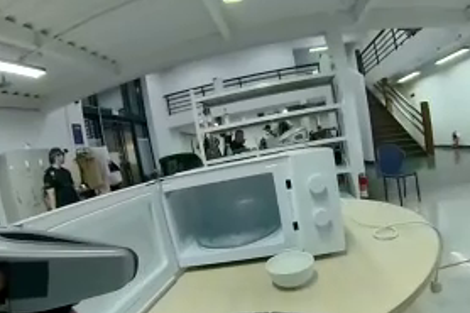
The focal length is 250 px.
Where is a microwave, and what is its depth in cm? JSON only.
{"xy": [261, 207], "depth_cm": 87.0}
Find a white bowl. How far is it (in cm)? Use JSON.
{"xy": [289, 271], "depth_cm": 48.7}
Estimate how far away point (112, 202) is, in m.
0.458
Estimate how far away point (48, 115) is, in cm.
406.0
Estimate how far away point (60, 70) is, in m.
3.098
